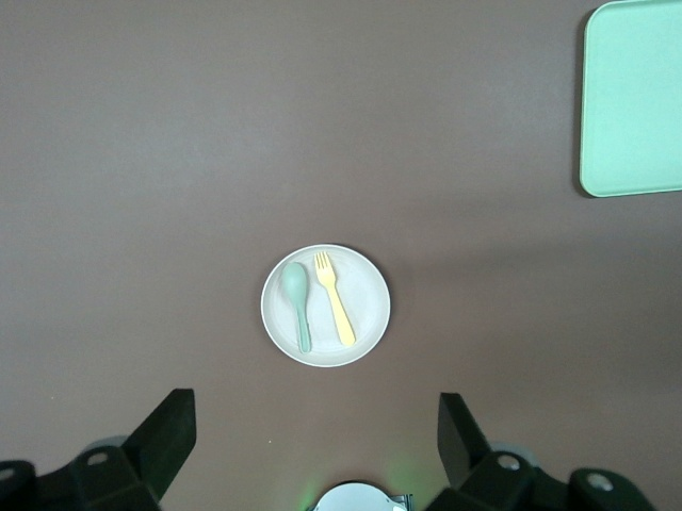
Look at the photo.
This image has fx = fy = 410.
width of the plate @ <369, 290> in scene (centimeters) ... 20
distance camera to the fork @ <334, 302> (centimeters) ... 65
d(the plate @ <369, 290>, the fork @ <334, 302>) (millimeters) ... 59
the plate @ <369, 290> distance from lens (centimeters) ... 65
